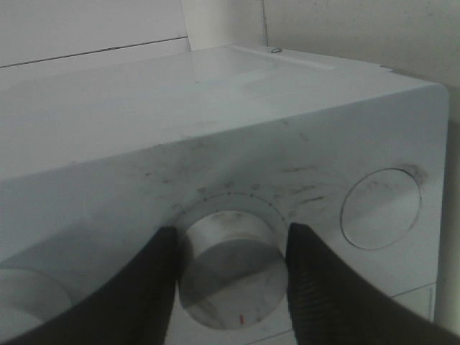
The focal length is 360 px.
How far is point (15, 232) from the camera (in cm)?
11.0
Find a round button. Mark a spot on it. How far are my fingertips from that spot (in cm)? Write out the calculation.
Where the fingertips would meet: at (230, 252), depth: about 12.0 cm
Round button: at (381, 208), depth: about 14.1 cm
Ahead = object depth - fingertip depth = 14.1 - 12.0 = 2.1 cm
Right of the fingertips: about 5.9 cm
Down from the fingertips: about -1.2 cm
Total distance = sqrt(ahead^2 + right^2 + down^2) = sqrt(2.1^2 + 5.9^2 + (-1.2)^2) = 6.4 cm
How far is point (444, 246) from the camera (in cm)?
17.8
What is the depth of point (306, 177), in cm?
12.8
